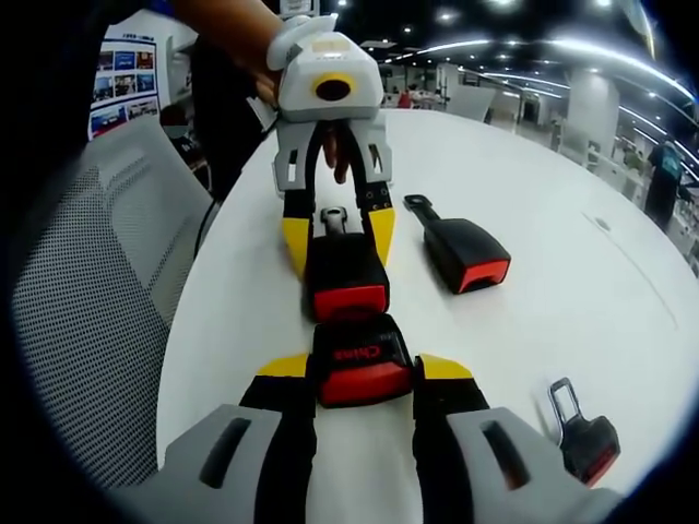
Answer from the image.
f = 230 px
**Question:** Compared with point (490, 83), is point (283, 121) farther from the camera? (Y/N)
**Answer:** N

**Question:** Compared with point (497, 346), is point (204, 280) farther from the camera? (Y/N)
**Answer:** Y

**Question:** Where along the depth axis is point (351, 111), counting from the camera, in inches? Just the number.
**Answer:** 5.6

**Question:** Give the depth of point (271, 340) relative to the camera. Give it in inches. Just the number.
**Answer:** 5.8

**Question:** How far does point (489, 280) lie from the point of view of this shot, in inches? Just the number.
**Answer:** 6.3

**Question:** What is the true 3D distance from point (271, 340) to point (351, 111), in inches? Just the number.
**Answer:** 6.8

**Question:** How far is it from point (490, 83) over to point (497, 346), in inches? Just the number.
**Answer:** 259.6

